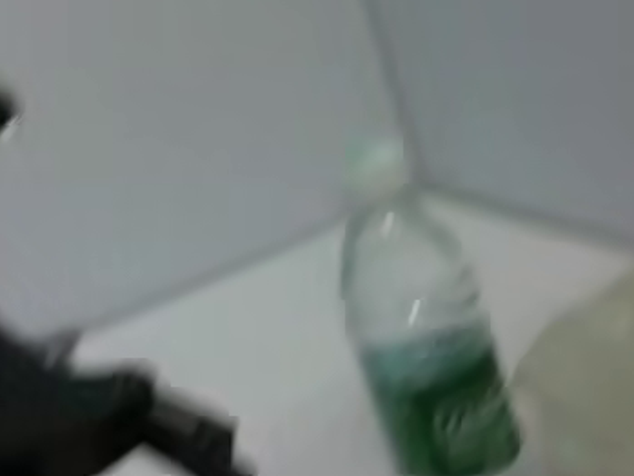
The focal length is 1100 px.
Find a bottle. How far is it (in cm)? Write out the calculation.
Position in the image: (416, 318)
Endpoints: (360, 360), (488, 323)
Size in the image = √((488 - 360)² + (360 - 323)²) = 133 px
True size ≈ 5.6 cm
Depth = focal length · true size / size in the image = 1100 · 5.6 / 133 = 46.3 cm
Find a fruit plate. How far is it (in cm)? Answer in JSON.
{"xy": [598, 380], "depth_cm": 51.0}
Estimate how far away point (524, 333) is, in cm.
65.5
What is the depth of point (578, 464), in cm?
44.1
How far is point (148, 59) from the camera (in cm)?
85.8
